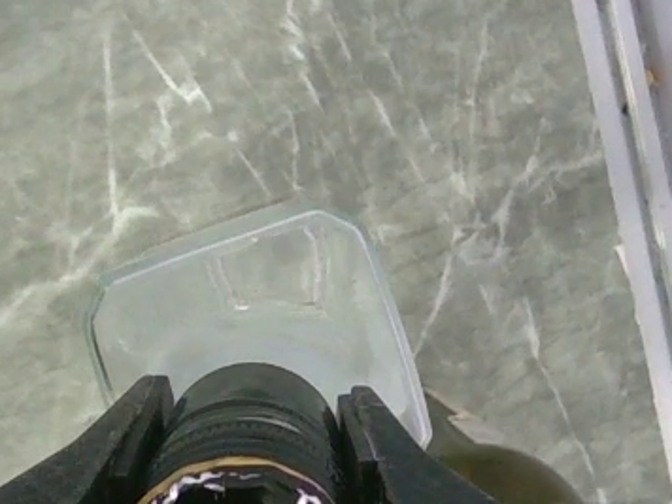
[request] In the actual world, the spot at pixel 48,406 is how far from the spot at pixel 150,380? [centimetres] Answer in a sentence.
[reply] Going straight from the spot at pixel 48,406 to the spot at pixel 150,380 covers 29.3 centimetres.
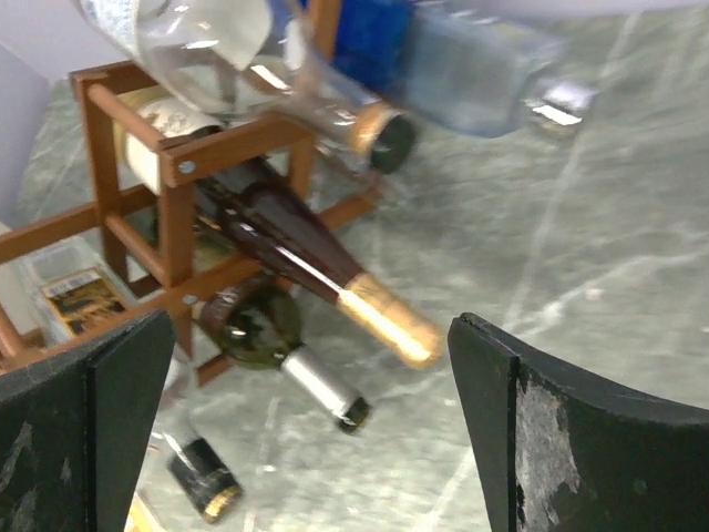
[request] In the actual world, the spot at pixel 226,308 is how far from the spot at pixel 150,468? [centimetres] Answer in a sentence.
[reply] Going straight from the spot at pixel 226,308 to the spot at pixel 150,468 covers 23.8 centimetres.
